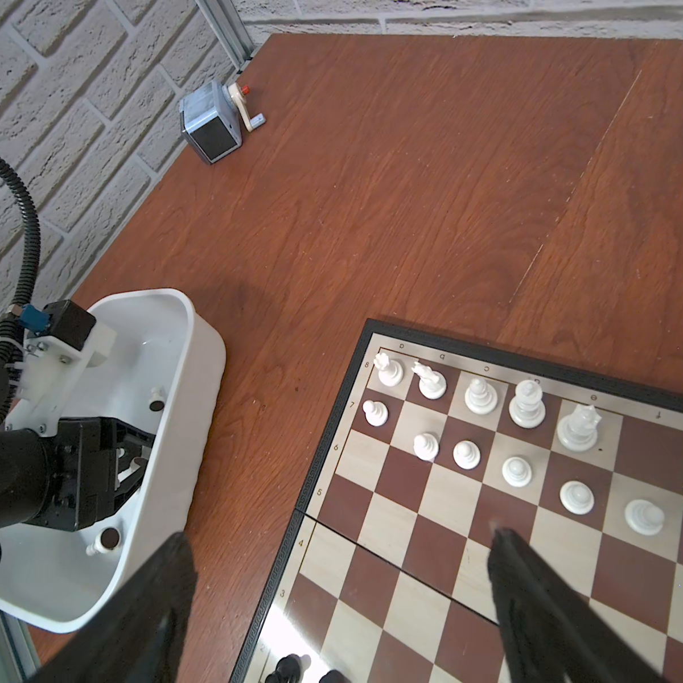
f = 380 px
the board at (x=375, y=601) along-axis offset from the fingertips ... 7.8 centimetres
shift to point the gripper at the board ... right by 2.4 centimetres, down by 15.5 centimetres
